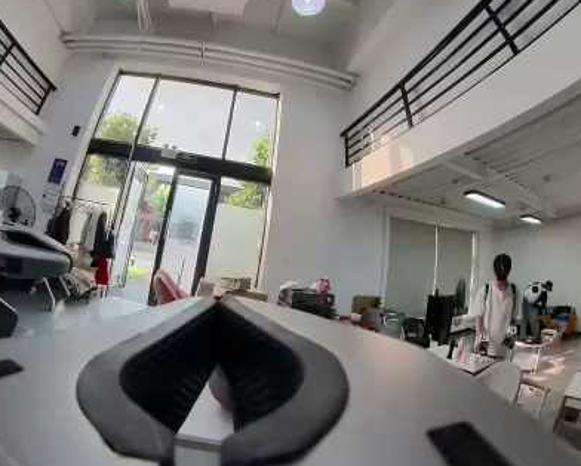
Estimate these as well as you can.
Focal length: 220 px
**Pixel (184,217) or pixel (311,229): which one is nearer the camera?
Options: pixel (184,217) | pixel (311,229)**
pixel (184,217)

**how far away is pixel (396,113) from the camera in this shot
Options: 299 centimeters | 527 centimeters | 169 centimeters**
299 centimeters

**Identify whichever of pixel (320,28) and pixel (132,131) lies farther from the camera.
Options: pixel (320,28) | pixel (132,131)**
pixel (320,28)

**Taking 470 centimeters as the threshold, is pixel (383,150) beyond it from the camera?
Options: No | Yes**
No

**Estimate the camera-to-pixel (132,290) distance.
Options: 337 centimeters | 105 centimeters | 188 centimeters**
337 centimeters

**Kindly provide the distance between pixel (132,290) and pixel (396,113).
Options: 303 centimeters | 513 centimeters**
513 centimeters

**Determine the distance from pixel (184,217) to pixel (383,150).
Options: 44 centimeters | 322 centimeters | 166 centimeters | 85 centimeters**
322 centimeters

